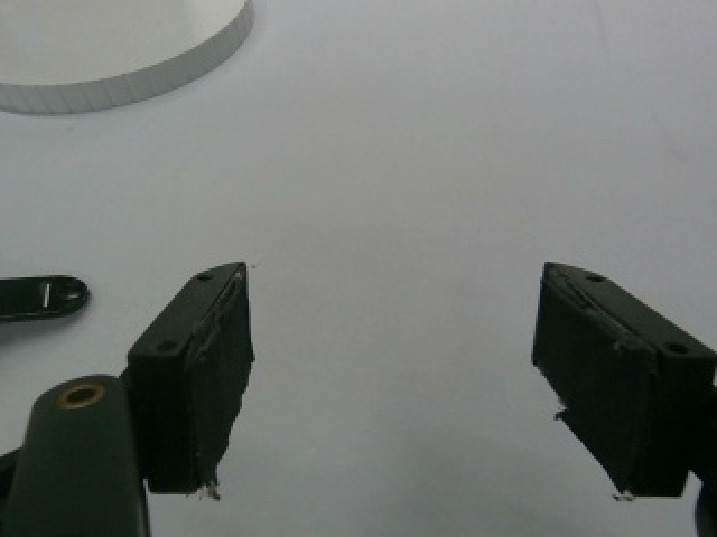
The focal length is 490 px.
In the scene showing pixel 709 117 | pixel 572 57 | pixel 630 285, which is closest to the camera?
pixel 630 285

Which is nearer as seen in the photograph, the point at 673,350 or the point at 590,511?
the point at 673,350

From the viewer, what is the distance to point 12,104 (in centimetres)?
23.4

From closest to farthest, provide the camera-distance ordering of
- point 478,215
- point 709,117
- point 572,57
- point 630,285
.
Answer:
point 630,285 < point 478,215 < point 709,117 < point 572,57

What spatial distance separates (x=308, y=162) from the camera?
0.696 feet

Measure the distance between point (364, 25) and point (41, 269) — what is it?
21.2 cm

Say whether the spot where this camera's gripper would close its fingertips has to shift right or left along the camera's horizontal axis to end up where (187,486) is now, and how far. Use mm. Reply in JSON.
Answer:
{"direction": "left", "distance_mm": 32}

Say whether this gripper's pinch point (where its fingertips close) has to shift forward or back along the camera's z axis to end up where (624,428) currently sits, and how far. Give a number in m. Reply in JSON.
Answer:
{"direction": "back", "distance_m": 0.038}

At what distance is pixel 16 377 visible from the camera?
0.15m

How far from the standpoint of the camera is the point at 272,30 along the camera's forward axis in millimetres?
280

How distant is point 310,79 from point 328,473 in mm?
192

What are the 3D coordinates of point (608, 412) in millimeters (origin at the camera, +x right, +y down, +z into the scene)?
(40, 23, 78)

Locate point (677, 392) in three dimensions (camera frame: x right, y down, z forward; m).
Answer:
(0.044, 0.017, 0.068)

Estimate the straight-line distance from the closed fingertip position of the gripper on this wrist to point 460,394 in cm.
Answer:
5.4

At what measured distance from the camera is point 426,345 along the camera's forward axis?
0.16 metres

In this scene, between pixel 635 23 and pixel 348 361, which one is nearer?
pixel 348 361

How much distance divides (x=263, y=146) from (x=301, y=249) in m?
0.06

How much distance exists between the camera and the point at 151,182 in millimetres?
206

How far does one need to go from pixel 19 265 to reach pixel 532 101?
232 millimetres

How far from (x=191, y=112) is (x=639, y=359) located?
222 millimetres

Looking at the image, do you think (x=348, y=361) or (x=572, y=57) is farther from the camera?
(x=572, y=57)

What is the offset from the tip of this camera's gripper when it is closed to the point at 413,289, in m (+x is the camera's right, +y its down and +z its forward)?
(0.012, 0.001, 0.059)

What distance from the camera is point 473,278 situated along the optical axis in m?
0.17

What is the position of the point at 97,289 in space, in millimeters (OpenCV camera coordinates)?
(-94, 8, 173)

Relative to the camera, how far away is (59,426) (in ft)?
0.20

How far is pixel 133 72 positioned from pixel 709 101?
0.28 meters

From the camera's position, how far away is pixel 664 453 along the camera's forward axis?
0.07 meters
